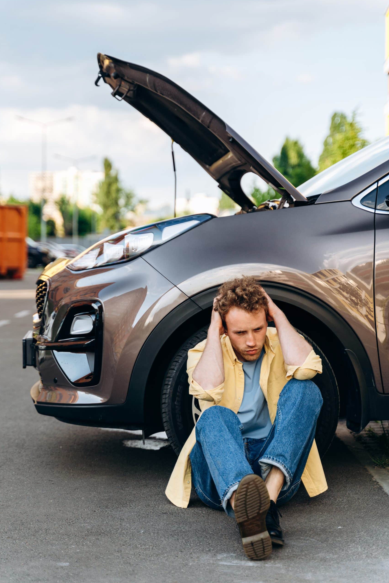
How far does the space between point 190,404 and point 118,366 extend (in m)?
0.39

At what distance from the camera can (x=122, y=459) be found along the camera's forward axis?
12.6 ft

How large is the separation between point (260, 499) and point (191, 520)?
0.60 metres

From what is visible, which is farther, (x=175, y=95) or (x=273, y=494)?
(x=175, y=95)

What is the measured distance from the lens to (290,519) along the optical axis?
9.53 ft

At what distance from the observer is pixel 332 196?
325 cm

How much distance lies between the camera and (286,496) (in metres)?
2.90

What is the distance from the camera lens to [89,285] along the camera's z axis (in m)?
3.29

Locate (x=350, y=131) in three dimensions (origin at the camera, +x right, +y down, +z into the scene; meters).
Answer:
(2.66, -2.73, 11.61)

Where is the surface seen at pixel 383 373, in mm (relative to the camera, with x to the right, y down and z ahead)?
(871, 377, 3138)

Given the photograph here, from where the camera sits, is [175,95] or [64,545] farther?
[175,95]

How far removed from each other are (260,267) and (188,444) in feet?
2.86

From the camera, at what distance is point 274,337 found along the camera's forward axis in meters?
3.12

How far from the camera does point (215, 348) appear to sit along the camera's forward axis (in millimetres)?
2942

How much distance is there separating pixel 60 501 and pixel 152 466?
0.67m

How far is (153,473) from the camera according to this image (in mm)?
3575

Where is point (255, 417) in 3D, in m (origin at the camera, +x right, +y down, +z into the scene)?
(0.27, 0.56, 3.04)

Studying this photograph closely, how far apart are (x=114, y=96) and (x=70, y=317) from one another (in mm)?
1133

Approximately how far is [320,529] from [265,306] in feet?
3.10

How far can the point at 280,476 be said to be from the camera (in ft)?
8.89
